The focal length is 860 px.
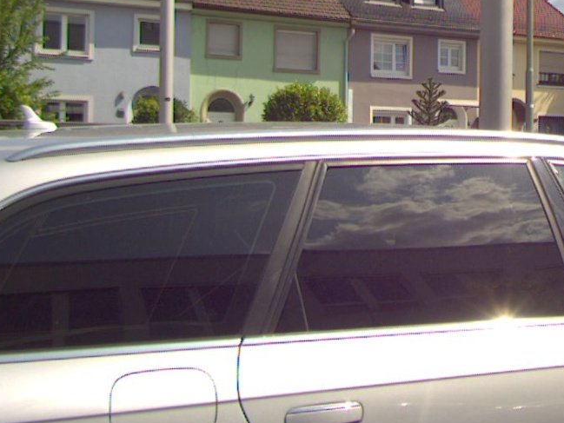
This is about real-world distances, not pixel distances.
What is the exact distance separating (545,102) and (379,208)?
36598mm

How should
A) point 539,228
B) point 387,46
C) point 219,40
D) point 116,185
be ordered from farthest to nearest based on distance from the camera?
point 387,46, point 219,40, point 539,228, point 116,185

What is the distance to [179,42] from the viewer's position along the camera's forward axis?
102 feet

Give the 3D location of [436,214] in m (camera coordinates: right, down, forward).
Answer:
(0.52, 0.01, 2.86)

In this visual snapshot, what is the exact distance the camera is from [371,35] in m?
34.2

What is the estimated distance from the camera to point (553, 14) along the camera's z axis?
125ft

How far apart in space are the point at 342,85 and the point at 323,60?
1252mm

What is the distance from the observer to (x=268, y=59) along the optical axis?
3258cm

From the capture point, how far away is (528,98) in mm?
36953

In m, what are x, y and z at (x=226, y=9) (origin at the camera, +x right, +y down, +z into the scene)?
(-1.97, -7.13, 31.79)

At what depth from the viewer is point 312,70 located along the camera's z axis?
109ft

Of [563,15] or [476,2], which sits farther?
[563,15]

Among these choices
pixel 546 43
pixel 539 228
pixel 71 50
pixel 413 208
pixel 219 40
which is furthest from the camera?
pixel 546 43

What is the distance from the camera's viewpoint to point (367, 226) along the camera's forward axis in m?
3.01

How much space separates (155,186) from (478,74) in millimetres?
4510

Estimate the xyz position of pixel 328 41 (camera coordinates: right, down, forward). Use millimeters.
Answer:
(1845, -6406, 33367)

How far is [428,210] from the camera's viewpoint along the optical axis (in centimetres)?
298

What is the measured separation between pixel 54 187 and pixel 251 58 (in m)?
30.9

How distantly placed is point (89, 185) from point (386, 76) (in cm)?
3322

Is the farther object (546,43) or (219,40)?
(546,43)

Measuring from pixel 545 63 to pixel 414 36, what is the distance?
7043mm

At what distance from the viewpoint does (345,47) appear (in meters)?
33.6

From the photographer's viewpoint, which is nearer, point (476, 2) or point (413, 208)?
point (413, 208)
